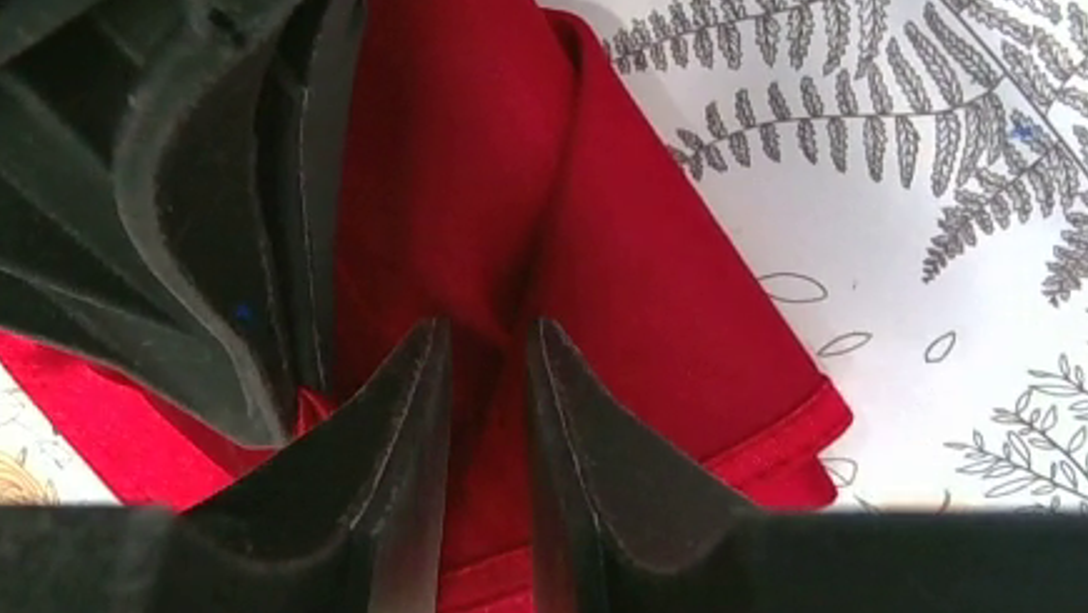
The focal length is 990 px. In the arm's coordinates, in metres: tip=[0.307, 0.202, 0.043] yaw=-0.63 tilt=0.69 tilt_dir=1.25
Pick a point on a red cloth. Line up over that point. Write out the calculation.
Red cloth: pixel (511, 191)
Going straight down, the gripper lands at: (520, 297)
Error right in the picture: about -0.001 m
Error up in the picture: about 0.020 m
Picture right, in the arm's axes = (cos(yaw), sin(yaw)) = (cos(-0.63), sin(-0.63)) = (0.808, -0.589)
Picture up, in the arm's axes = (-sin(yaw), cos(yaw)) = (0.589, 0.808)
Move = error right * picture right + error up * picture up = -0.001 * (0.808, -0.589) + 0.020 * (0.589, 0.808) = (0.011, 0.017) m
Goal = tip + move = (0.307, 0.202) + (0.011, 0.017) = (0.318, 0.219) m
Distance to move = sqrt(0.011^2 + 0.017^2) = 0.02025 m
Lined up before moving (within 0.02 m)? 0.02025 >= 0.02, so no
